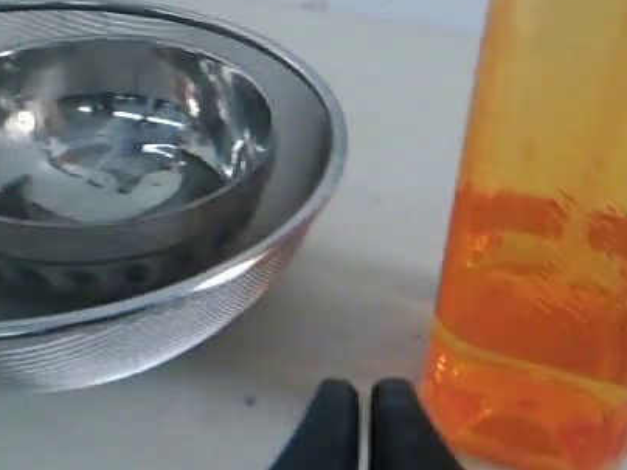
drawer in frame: no
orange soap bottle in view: yes
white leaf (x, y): no white leaf visible
